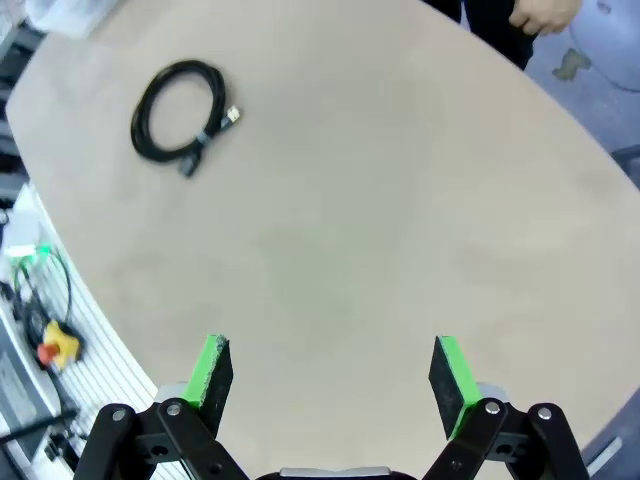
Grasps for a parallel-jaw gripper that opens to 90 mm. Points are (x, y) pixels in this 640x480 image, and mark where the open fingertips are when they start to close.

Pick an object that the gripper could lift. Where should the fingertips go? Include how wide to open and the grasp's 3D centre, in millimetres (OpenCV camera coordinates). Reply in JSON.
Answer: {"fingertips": [[147, 168], [162, 139]], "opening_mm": 44, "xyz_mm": [-218, -122, 431]}

